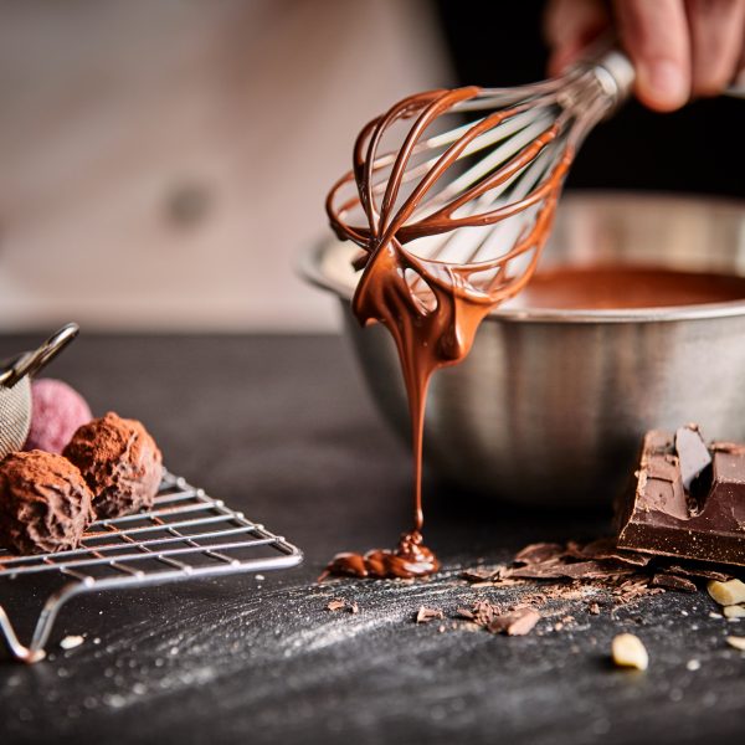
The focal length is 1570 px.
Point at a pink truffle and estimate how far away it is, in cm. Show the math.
Pixel: (55, 415)
Endpoints: (46, 451), (63, 383)
Size in pixels = √((63 - 46)² + (451 - 383)²) = 70 px
Real size ≈ 2.3 cm
Depth = focal length · real size / size in pixels = 1570 · 2.3 / 70 = 51.6 cm
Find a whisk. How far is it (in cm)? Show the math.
Pixel: (471, 180)
Endpoints: (356, 265), (630, 63)
Size in pixels = √((630 - 356)² + (265 - 63)²) = 340 px
Real size ≈ 11.2 cm
Depth = focal length · real size / size in pixels = 1570 · 11.2 / 340 = 51.7 cm
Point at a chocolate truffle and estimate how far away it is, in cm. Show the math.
Pixel: (117, 465)
Endpoints: (93, 420), (139, 509)
Size in pixels = √((139 - 93)² + (509 - 420)²) = 100 px
Real size ≈ 3.1 cm
Depth = focal length · real size / size in pixels = 1570 · 3.1 / 100 = 48.7 cm
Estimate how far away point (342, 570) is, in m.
0.504
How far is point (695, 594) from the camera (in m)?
0.485
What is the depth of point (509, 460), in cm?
53.2
